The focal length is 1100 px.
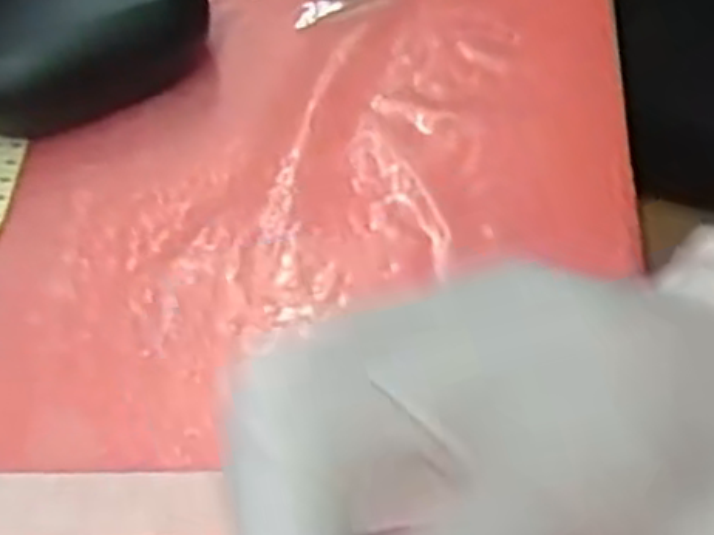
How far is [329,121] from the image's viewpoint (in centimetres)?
34.7

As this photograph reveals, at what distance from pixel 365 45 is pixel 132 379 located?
13.7cm

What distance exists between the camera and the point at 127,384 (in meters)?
0.30

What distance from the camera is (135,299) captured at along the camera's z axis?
0.32 metres

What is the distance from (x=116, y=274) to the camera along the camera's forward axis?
320 mm

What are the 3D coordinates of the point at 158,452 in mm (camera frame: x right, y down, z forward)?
(-53, 49, 290)

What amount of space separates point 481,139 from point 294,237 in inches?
2.62

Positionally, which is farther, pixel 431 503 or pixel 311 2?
pixel 311 2

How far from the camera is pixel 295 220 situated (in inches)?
12.82

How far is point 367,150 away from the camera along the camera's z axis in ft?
1.12

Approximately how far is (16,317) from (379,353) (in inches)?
7.07

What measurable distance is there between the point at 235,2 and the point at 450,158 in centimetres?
9.8

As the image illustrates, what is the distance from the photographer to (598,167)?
13.48 inches

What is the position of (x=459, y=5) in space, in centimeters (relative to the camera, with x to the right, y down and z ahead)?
(3.4, -8.8, 37.4)

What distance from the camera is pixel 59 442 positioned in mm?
291

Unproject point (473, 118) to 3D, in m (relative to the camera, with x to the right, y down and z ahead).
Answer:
(0.036, -0.046, 0.346)

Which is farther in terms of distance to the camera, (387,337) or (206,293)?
(206,293)

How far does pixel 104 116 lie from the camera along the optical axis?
13.66 inches

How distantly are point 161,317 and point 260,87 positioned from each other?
0.09 m

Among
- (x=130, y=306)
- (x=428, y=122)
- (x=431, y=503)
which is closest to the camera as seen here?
(x=431, y=503)

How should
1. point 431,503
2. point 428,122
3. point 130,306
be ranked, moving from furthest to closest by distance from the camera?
point 428,122 → point 130,306 → point 431,503

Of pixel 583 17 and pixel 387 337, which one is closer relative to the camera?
pixel 387 337

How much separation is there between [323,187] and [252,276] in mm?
37
